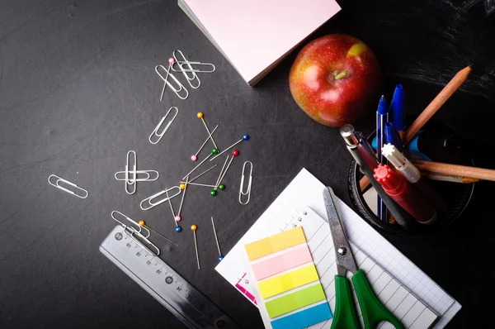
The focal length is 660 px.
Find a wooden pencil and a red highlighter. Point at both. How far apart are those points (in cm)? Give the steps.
Wooden pencil: at (436, 103), depth ≈ 40.3 cm
Red highlighter: at (405, 194), depth ≈ 39.8 cm
Gap across the image ≈ 5.9 cm
Depth gap = 40.3 − 39.8 = 0.5 cm
Distance = √(gap across the image² + depth gap²) = √(5.9² + 0.5²) = 5.9 cm
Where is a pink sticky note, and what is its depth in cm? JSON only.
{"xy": [280, 262], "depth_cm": 48.1}
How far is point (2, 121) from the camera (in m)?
0.512
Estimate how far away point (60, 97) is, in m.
0.511
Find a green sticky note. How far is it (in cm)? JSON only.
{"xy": [294, 300], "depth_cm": 47.8}
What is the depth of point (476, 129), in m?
0.483
